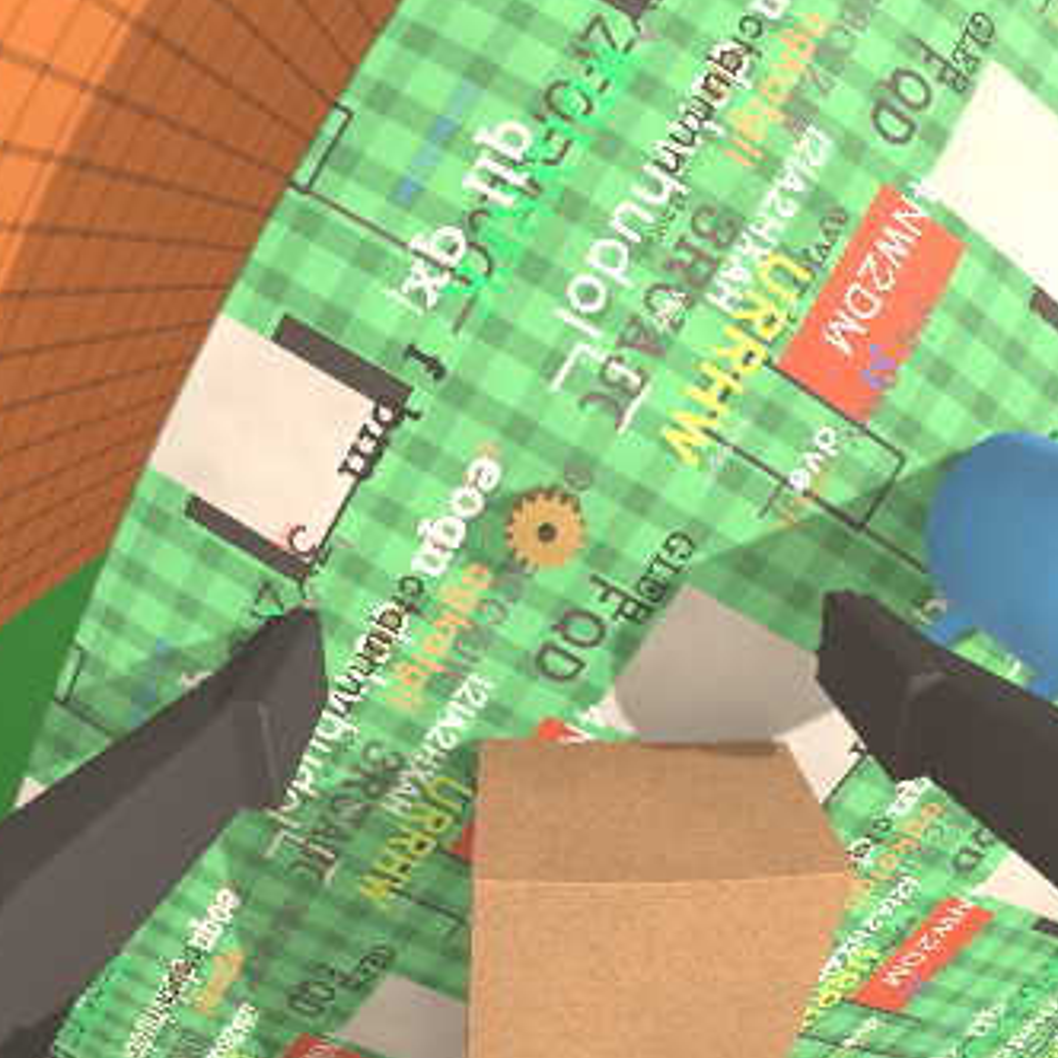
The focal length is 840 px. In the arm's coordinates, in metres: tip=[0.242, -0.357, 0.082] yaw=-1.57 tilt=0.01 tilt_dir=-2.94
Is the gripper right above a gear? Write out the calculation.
Gear: pixel (549, 540)
Where the gripper would land: (553, 514)
Gap right in the image ≈ -0.001 m
Gap up in the image ≈ -0.009 m
Image right, in the arm's axes = (cos(yaw), sin(yaw)) = (cos(-1.57), sin(-1.57)) = (0.001, -1.000)
Image up, in the arm's axes = (-sin(yaw), cos(yaw)) = (1.000, 0.001)
Move = gap right × image right + gap up × image up = -0.001 × (0.001, -1.000) + (-0.009) × (1.000, 0.001) = (-0.009, 0.001) m
Target = tip + move = (0.242, -0.357) + (-0.009, 0.001) = (0.233, -0.356) m
Distance to move = √((-0.009)² + 0.001²) = 0.009 m
Lined up (within 0.02 m)? 0.009 < 0.02, so yes
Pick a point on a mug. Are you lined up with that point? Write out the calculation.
Mug: pixel (1053, 559)
Where the gripper would land: (553, 514)
Gap right in the image ≈ 0.137 m
Gap up in the image ≈ -0.002 m
Image right, in the arm's axes = (cos(yaw), sin(yaw)) = (cos(-1.57), sin(-1.57)) = (0.001, -1.000)
Image up, in the arm's axes = (-sin(yaw), cos(yaw)) = (1.000, 0.001)
Move = gap right × image right + gap up × image up = 0.137 × (0.001, -1.000) + (-0.002) × (1.000, 0.001) = (-0.002, -0.137) m
Target = tip + move = (0.242, -0.357) + (-0.002, -0.137) = (0.240, -0.494) m
Distance to move = √((-0.002)² + (-0.137)²) = 0.137 m
Lined up (within 0.02 m)? 0.137 ≥ 0.02, so no
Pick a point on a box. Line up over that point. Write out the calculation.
Box: pixel (635, 967)
Where the gripper would land: (553, 514)
Gap right in the image ≈ 0.022 m
Gap up in the image ≈ -0.124 m
Image right, in the arm's axes = (cos(yaw), sin(yaw)) = (cos(-1.57), sin(-1.57)) = (0.001, -1.000)
Image up, in the arm's axes = (-sin(yaw), cos(yaw)) = (1.000, 0.001)
Move = gap right × image right + gap up × image up = 0.022 × (0.001, -1.000) + (-0.124) × (1.000, 0.001) = (-0.124, -0.022) m
Target = tip + move = (0.242, -0.357) + (-0.124, -0.022) = (0.118, -0.379) m
Distance to move = √((-0.124)² + (-0.022)²) = 0.126 m
Lined up before moving (within 0.02 m)? 0.126 ≥ 0.02, so no
